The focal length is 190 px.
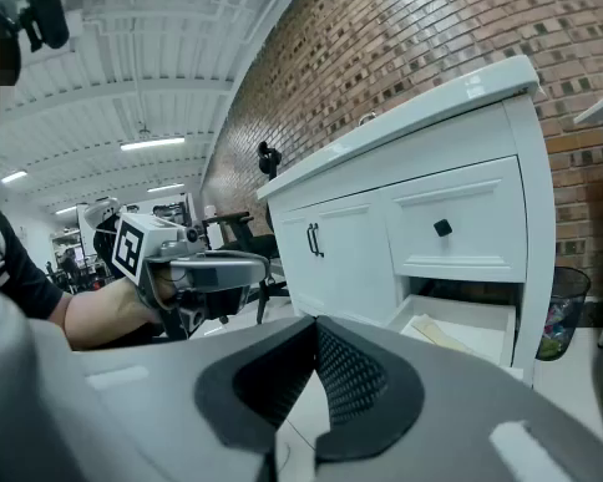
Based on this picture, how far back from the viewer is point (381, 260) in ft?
1.523

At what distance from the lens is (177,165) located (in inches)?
161.09

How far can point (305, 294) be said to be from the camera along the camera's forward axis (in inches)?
34.32

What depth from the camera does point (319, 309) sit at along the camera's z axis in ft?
2.642

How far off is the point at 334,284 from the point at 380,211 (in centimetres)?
34.2

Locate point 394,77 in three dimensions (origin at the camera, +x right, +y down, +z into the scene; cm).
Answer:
(41.4, -73.8, 61.1)

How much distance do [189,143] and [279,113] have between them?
3425 mm

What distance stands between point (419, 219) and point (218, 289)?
38.4cm

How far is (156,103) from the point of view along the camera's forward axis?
216.9cm

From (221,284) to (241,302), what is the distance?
6.6cm

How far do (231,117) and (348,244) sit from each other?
286.0cm

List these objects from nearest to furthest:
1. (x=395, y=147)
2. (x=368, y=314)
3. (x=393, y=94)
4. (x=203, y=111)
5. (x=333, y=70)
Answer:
(x=395, y=147) < (x=368, y=314) < (x=393, y=94) < (x=333, y=70) < (x=203, y=111)

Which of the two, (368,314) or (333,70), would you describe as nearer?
(368,314)

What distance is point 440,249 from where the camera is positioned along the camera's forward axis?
329 millimetres

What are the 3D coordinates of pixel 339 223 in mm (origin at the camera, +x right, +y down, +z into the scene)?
(116, -53, 561)

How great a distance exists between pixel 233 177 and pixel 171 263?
2981 millimetres

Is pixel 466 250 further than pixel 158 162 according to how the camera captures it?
No

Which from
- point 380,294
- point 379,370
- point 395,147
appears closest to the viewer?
point 379,370

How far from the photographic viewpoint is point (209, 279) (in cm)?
18.4

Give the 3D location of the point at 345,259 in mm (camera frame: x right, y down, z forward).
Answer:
(140, 60, 583)

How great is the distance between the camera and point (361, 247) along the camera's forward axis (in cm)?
51.2

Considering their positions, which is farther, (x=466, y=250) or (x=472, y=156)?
(x=466, y=250)

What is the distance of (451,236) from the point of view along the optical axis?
0.991 feet
